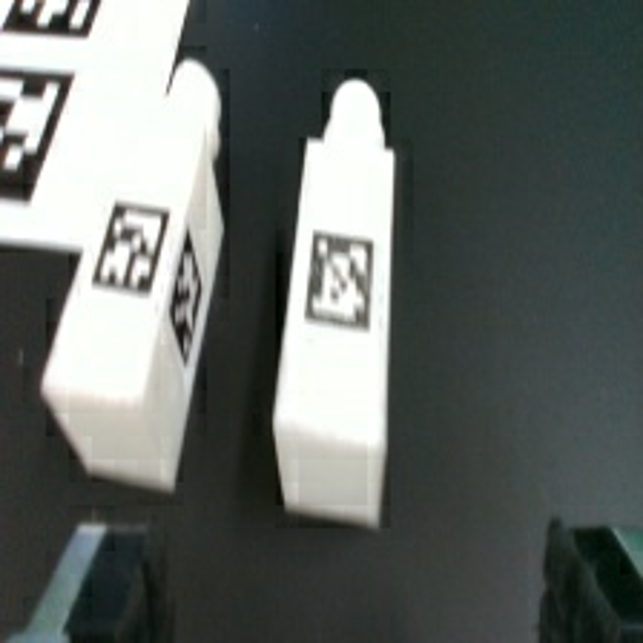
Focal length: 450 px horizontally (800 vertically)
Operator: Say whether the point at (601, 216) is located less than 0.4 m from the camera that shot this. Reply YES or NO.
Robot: YES.
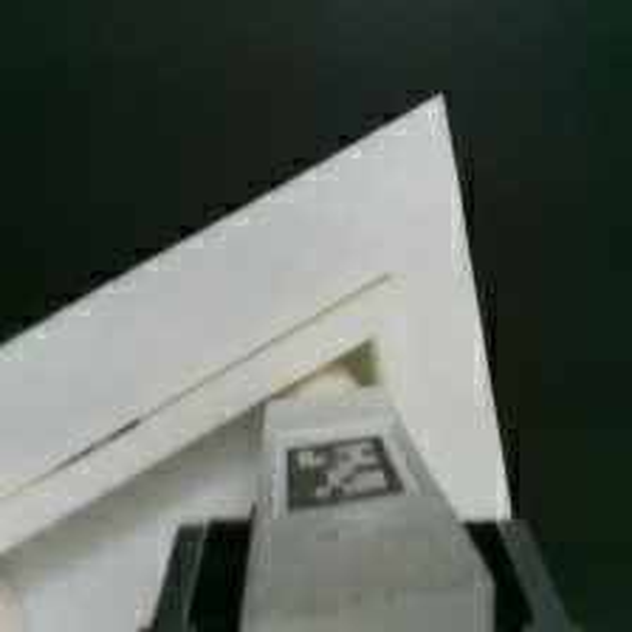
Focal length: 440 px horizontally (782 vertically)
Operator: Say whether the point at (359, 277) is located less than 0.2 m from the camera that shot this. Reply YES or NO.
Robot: YES.
